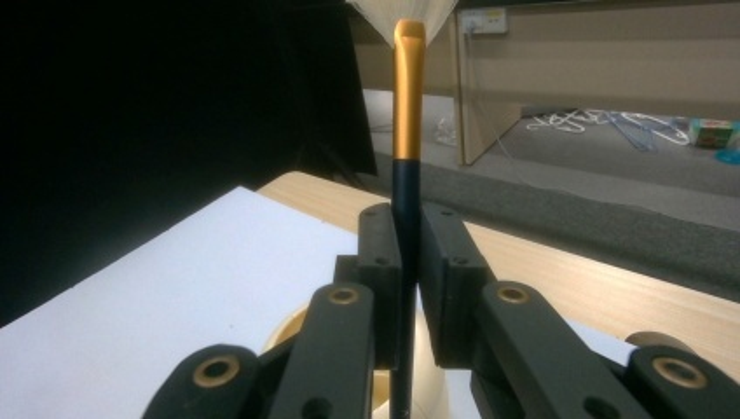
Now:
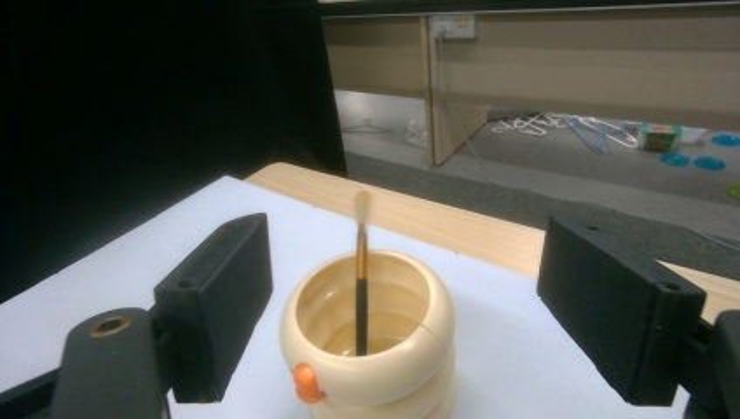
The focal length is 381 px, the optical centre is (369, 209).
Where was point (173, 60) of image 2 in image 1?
[199, 66]
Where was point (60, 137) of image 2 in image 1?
[92, 146]
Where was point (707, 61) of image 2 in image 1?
out of view
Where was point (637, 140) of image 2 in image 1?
[688, 136]
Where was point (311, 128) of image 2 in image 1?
[337, 129]
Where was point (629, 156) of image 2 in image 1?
[678, 153]
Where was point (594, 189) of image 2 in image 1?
[637, 190]
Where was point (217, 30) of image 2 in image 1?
[242, 35]
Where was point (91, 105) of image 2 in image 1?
[121, 114]
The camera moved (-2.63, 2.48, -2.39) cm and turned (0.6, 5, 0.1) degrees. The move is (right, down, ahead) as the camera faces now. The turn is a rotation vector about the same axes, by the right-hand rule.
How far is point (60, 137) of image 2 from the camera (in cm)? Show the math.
In image 1: (92, 146)
Lens distortion: small
Corrected for the turn = (92, 146) rotated by (-0.6, -5, -0.1) degrees = (38, 146)
Disparity in x = 38 - 60 = -22 px
Pixels from centre = 38 - 369 = -331 px
Depth = (focal length * move right - pixels from centre * move ahead) / disparity = (381 * (-2.63) - (-331) * (-2.39)) / (-22) = (-1002.03 - 791.09) / (-22) = -1793.12 / (-22) = 81.5 cm
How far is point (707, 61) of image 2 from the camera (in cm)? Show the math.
In image 1: out of view, so can't triangulate
Estimated depth: about 113.0 cm
